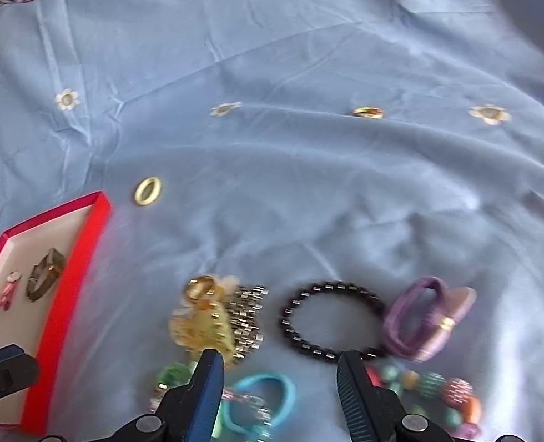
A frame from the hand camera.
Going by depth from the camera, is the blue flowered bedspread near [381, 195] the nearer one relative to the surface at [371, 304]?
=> no
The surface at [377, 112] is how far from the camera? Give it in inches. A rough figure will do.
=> 13 inches
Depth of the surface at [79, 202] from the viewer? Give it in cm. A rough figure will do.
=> 38 centimeters
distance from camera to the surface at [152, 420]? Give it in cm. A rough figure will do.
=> 7 centimeters
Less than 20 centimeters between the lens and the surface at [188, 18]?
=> no
